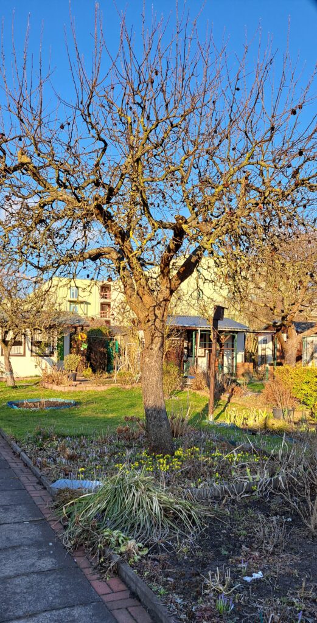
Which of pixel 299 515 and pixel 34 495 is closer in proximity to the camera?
pixel 299 515

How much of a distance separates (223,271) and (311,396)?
253 inches

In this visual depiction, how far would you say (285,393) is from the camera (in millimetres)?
12703

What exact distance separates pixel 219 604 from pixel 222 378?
13.5 metres

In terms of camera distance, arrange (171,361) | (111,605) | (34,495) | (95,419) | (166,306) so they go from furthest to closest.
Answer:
1. (171,361)
2. (95,419)
3. (166,306)
4. (34,495)
5. (111,605)

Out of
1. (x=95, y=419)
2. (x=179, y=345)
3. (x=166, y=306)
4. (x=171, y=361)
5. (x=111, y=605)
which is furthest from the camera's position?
(x=179, y=345)

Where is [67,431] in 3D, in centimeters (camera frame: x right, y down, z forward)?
(-178, 233, 909)

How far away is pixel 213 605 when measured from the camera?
2.91 meters

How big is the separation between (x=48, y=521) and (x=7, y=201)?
13.5 feet

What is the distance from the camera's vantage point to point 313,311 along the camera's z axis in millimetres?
20281

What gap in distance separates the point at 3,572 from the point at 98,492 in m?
1.17

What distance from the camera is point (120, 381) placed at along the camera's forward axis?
19.1 m

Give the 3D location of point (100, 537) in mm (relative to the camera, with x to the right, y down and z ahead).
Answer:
(-494, 1911, 3941)

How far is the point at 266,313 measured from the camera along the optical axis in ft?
72.2

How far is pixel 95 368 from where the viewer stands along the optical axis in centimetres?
2623

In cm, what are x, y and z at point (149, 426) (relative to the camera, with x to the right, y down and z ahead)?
(-13, 166, 673)

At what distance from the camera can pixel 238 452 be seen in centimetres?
701

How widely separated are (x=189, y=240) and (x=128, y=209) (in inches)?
36.3

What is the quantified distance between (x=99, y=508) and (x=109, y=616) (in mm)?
1317

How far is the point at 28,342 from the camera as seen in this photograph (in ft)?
82.4

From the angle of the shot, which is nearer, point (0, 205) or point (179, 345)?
point (0, 205)

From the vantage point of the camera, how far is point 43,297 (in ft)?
24.0

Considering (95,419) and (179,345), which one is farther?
(179,345)
